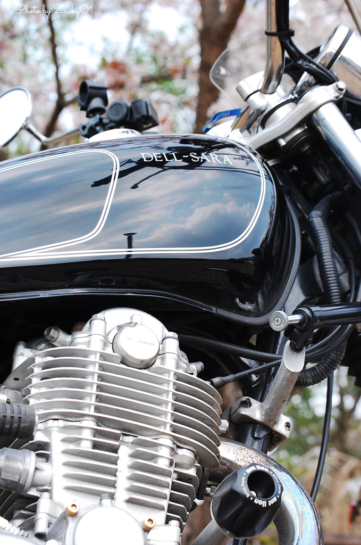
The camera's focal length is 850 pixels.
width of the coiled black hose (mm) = 21
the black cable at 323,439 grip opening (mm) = 8
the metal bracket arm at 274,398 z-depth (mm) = 921
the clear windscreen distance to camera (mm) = 1309
